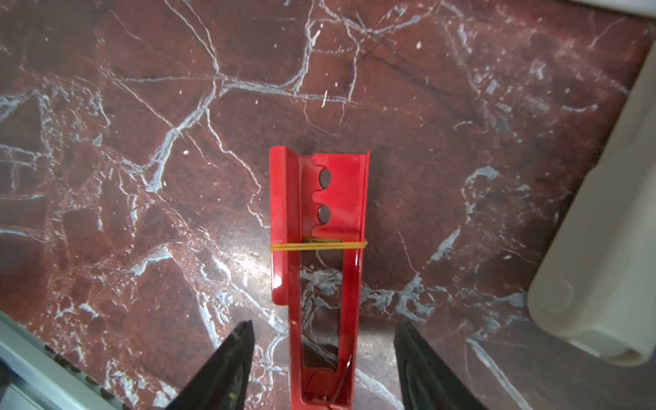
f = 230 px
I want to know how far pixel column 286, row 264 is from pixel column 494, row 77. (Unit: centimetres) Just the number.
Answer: 14.3
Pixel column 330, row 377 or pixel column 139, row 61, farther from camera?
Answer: pixel column 139, row 61
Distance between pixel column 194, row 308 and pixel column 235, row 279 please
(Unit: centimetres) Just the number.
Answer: 3.3
